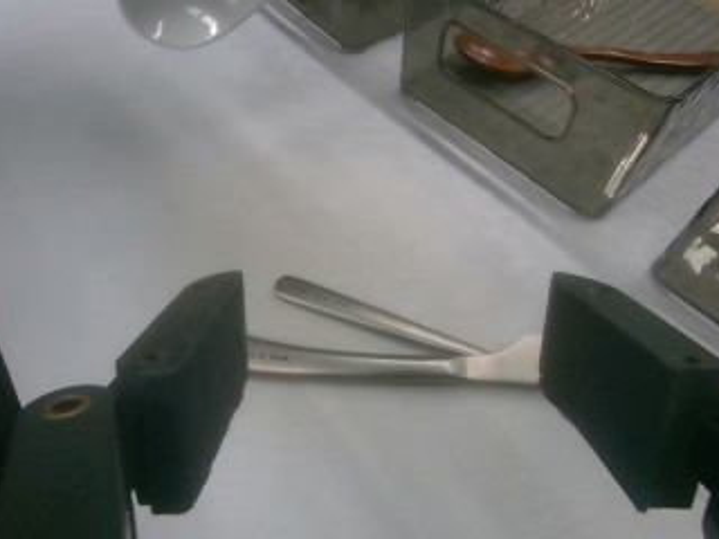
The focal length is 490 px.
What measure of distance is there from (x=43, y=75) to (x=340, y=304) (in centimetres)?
27.2

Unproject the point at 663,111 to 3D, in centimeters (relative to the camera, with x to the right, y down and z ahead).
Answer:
(12.1, -6.3, 19.6)

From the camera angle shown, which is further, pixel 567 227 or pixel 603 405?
pixel 567 227

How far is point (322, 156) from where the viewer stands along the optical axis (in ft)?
0.929

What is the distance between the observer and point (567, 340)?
0.090 meters

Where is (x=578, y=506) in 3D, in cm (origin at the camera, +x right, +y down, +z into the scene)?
(8.1, 8.8, 18.2)

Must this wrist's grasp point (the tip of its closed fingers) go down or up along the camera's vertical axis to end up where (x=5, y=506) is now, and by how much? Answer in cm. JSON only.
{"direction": "down", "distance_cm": 1.8}

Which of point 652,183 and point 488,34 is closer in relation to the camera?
point 488,34

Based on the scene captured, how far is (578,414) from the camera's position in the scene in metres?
0.087

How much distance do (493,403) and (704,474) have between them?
138 mm

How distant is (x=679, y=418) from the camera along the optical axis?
0.068m

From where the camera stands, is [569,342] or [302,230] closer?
[569,342]

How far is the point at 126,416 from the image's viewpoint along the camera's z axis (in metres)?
0.067

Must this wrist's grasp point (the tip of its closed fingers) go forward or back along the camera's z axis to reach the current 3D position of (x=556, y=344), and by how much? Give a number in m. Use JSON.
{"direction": "back", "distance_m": 0.019}

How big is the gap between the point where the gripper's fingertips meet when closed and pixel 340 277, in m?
0.126

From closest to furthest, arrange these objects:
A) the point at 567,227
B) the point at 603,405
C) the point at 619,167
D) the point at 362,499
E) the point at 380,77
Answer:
the point at 603,405, the point at 362,499, the point at 619,167, the point at 567,227, the point at 380,77

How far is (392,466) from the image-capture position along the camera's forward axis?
0.190m

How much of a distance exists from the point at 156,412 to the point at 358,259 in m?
0.181

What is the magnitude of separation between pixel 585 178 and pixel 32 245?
0.924 feet

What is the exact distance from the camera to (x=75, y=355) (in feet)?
0.704

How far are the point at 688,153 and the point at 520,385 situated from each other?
0.605ft

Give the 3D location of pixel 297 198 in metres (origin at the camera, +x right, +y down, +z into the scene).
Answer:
(-0.034, -0.038, 0.265)

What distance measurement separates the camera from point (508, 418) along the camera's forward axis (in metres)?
0.200

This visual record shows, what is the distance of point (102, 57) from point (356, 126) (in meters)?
0.193

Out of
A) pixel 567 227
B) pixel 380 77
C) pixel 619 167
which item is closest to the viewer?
pixel 619 167

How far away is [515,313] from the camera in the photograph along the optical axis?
22.7cm

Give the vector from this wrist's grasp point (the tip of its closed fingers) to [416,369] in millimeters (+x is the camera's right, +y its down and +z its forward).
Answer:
(17, 35, 91)
